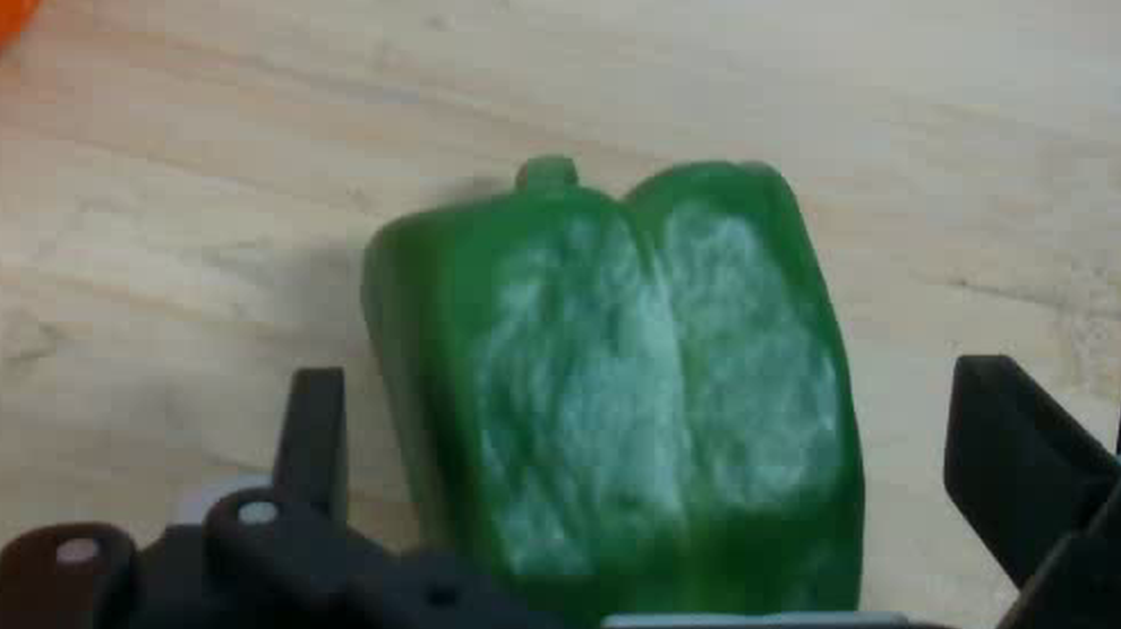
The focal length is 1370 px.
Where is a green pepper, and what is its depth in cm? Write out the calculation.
Pixel: (617, 383)
Endpoints: (391, 401), (848, 375)
Span in the image = √((848 − 391)² + (401 − 375)²) = 458 px
Physical span ≈ 6.4 cm
Depth = focal length × physical span / span in the image = 1370 × 6.4 / 458 = 19.1 cm
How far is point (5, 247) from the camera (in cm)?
23.9
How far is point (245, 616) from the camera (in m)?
0.13
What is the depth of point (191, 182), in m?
0.24
